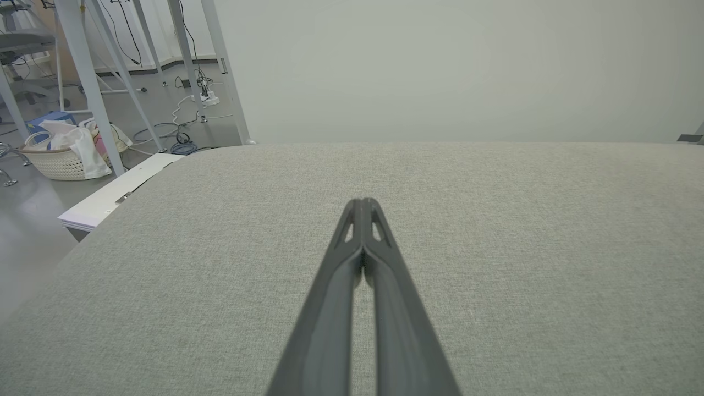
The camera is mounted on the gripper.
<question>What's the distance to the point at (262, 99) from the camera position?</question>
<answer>68.1 cm</answer>
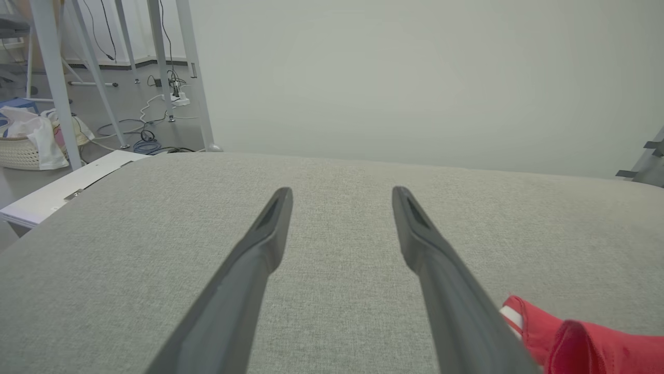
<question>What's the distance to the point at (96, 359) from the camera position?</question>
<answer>16.7 cm</answer>
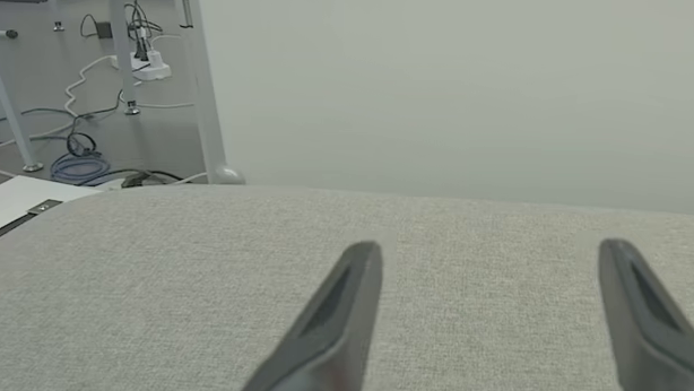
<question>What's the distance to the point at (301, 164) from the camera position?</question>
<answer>75.0 cm</answer>
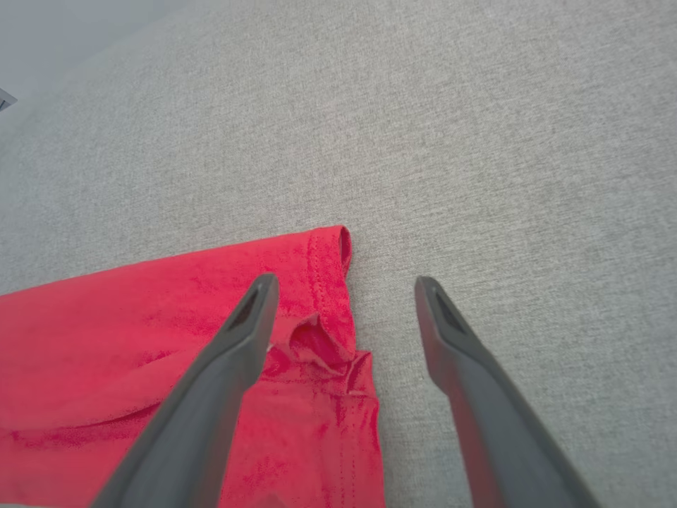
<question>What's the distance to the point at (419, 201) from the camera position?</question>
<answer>17.5 cm</answer>
